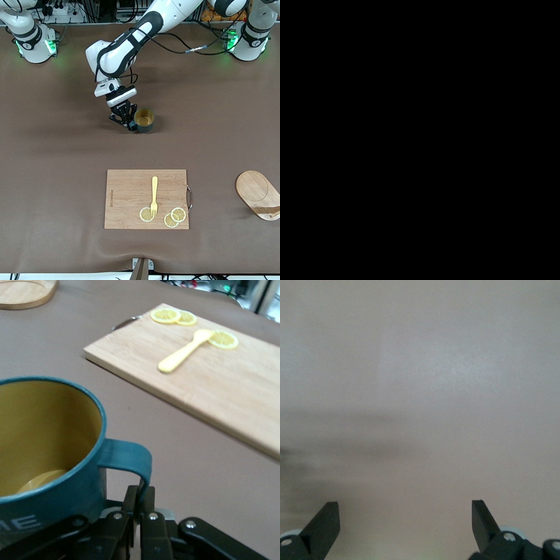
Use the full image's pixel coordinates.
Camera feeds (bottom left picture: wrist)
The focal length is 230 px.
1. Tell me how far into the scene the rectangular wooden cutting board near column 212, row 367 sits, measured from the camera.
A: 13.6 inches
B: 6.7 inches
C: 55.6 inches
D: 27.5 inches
A
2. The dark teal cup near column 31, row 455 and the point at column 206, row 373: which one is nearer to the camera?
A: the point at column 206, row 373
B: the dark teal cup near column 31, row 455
B
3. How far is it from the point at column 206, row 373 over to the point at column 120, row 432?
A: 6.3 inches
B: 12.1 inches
A
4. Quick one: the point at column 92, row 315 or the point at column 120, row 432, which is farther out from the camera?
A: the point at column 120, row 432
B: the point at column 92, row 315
B
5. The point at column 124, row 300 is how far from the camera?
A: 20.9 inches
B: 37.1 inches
A
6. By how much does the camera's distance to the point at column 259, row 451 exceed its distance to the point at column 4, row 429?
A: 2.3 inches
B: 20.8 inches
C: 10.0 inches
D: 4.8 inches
D
